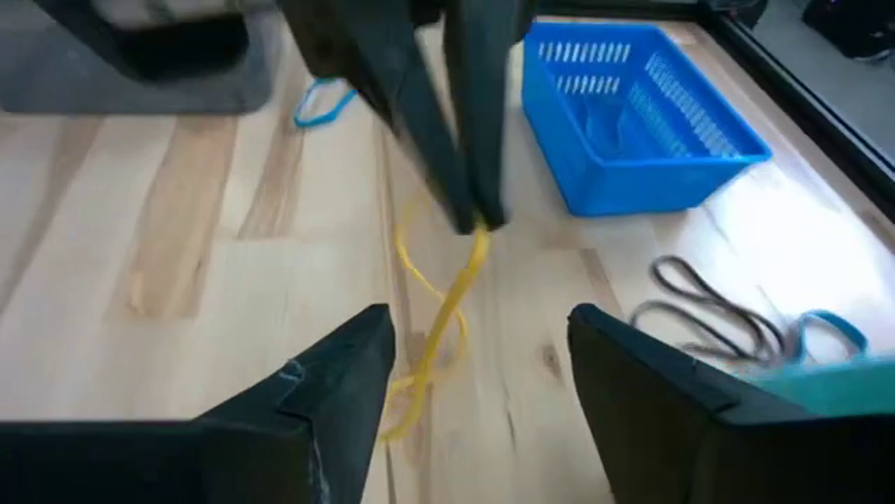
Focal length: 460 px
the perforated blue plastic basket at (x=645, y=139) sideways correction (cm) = 14.0 right
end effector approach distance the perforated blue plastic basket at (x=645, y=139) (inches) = 10.0
